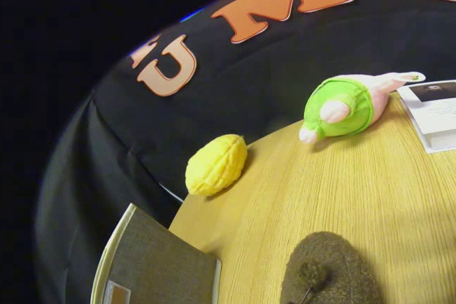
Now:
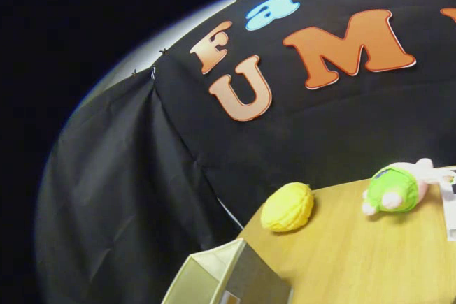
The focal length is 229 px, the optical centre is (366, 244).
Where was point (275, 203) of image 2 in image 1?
[198, 161]
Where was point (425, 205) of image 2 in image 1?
[386, 122]
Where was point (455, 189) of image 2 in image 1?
[423, 98]
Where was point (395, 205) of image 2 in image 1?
[340, 116]
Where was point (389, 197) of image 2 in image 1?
[329, 106]
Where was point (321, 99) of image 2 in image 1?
[249, 50]
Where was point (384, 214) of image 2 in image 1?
[332, 140]
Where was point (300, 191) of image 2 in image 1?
[227, 140]
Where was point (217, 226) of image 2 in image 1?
[162, 214]
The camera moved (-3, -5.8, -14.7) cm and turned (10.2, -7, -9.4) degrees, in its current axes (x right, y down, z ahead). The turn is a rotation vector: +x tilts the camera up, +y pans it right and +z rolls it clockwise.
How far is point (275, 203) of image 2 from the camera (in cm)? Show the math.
In image 1: (198, 161)
Lens distortion: too large to triangulate
Estimated depth: about 58.1 cm
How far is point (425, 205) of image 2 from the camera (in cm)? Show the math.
In image 1: (386, 122)
Lens distortion: too large to triangulate
Estimated depth: about 52.0 cm
